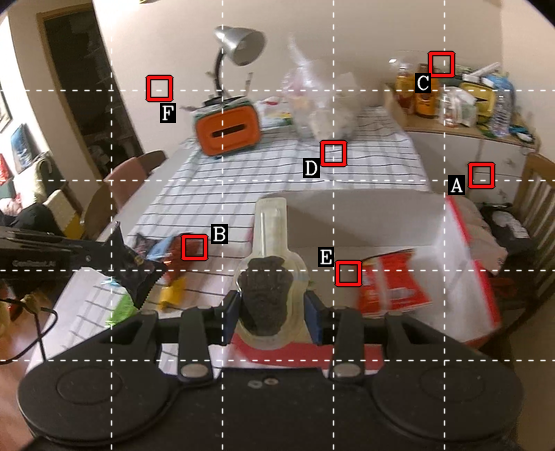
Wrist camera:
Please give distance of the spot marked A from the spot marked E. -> 75.9 centimetres
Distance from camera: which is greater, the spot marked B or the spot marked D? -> the spot marked D
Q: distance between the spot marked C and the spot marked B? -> 112.1 centimetres
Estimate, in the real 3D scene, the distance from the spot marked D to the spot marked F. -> 94.9 centimetres
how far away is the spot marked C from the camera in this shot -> 70.2 centimetres
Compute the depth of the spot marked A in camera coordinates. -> 68.3 centimetres
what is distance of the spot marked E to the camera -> 37.5 centimetres
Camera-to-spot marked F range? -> 102.7 centimetres
